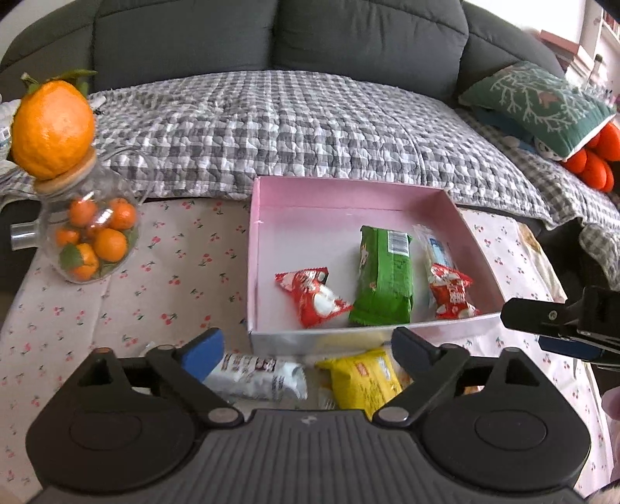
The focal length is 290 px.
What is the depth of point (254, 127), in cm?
35.8
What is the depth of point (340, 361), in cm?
21.9
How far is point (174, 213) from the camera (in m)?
0.337
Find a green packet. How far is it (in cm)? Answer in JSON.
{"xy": [384, 300], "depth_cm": 24.0}
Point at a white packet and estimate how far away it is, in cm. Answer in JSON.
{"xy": [250, 377], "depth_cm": 19.6}
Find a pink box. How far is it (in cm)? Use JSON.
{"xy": [304, 223], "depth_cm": 34.4}
